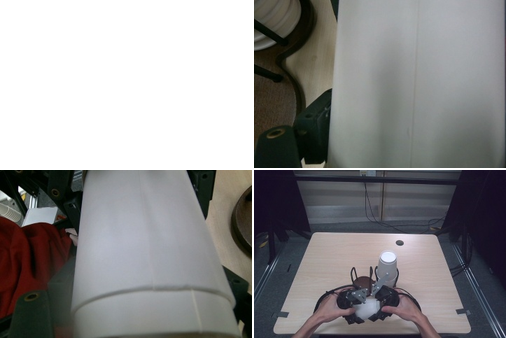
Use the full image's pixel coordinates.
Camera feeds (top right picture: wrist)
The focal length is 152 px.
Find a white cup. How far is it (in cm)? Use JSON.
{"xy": [417, 83], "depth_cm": 4.8}
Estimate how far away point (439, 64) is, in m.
0.048
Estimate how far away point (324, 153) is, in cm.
6.3
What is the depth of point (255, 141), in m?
0.134
